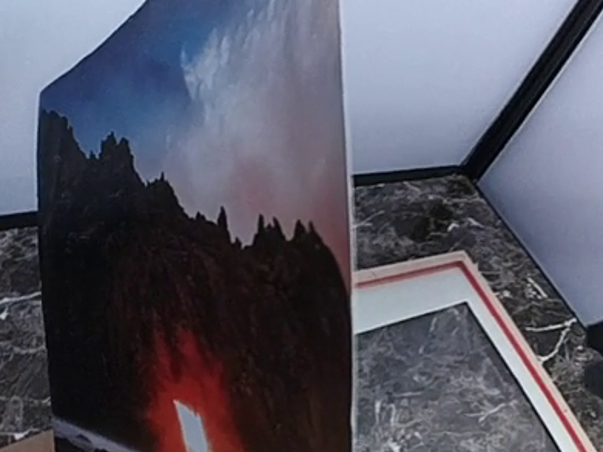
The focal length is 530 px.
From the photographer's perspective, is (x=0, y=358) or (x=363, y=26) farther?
(x=363, y=26)

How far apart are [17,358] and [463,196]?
0.649m

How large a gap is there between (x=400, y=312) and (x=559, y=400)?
22.2cm

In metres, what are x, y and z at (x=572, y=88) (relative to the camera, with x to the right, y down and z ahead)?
(0.421, -0.214, 0.730)

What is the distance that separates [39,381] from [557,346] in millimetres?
611

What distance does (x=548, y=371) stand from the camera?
1.963ft

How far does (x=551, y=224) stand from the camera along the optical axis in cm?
79.7

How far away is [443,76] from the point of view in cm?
67.1

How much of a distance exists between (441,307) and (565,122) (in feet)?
1.264

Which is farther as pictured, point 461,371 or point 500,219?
point 500,219

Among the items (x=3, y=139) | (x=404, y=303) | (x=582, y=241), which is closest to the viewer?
(x=3, y=139)

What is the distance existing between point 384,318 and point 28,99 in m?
0.420

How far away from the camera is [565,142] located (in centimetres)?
75.7

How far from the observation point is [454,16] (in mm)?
585

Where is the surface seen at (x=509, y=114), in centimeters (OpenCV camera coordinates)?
(33.8, -18.2, 80.5)

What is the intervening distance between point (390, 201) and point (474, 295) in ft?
0.564

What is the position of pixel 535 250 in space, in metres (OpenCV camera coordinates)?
(0.392, 0.042, 0.827)

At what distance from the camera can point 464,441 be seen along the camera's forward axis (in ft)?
1.607

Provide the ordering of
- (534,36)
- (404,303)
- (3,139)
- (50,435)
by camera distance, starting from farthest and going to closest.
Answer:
(534,36) > (404,303) > (3,139) > (50,435)

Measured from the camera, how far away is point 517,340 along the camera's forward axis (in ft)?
1.954

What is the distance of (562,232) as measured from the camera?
780 mm

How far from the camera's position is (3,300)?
42.2 cm

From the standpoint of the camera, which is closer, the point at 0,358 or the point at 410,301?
the point at 0,358
